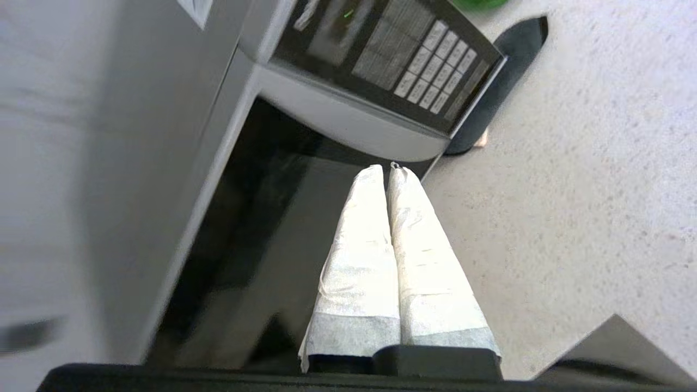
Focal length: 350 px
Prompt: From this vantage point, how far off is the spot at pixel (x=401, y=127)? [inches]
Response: About 12.4 inches

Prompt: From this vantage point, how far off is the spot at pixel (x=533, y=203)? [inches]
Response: About 14.2 inches

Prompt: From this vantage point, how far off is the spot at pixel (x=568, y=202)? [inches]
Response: About 13.3 inches

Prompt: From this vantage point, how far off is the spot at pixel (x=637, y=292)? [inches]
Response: About 11.8 inches

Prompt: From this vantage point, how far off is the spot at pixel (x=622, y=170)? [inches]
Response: About 12.2 inches

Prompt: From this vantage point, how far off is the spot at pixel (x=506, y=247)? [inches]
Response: About 14.9 inches

